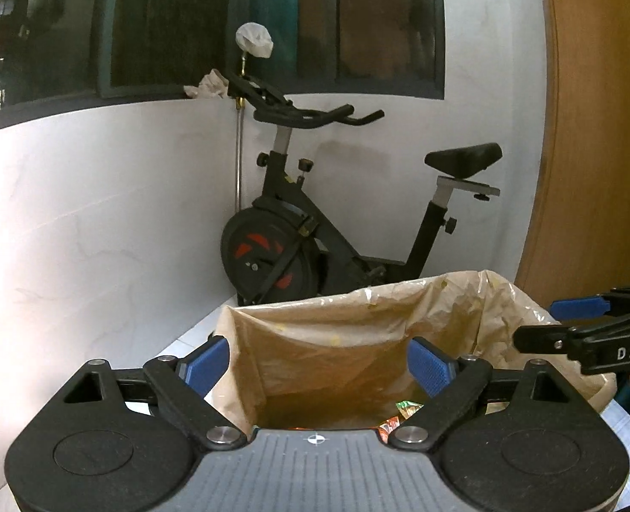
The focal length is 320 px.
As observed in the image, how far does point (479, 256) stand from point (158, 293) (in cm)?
129.0

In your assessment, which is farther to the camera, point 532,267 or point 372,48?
point 372,48

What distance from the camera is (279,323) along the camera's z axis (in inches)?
10.07

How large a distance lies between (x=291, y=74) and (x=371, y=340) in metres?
1.68

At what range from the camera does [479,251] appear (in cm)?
119.4

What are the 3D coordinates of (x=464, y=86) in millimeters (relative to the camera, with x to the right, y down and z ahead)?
(618, -712, 1080)

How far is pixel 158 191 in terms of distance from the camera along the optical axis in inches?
41.50

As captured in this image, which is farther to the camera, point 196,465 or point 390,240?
point 390,240

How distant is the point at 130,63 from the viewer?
963 mm

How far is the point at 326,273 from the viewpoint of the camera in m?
1.26

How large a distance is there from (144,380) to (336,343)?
0.662ft

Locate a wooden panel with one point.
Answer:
(597, 138)

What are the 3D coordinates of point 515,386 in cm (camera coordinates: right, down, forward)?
(5.9, 3.9, 7.5)

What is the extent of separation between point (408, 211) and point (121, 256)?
1.11 metres

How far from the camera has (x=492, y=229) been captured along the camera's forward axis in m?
1.16

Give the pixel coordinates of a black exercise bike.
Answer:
(307, 232)

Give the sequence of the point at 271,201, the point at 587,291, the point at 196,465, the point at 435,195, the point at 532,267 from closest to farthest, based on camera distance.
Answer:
the point at 196,465 < the point at 587,291 < the point at 532,267 < the point at 435,195 < the point at 271,201

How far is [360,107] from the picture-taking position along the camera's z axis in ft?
4.03

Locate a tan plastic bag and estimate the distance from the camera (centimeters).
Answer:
(345, 318), 26.9 centimeters

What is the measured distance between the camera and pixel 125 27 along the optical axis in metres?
0.87
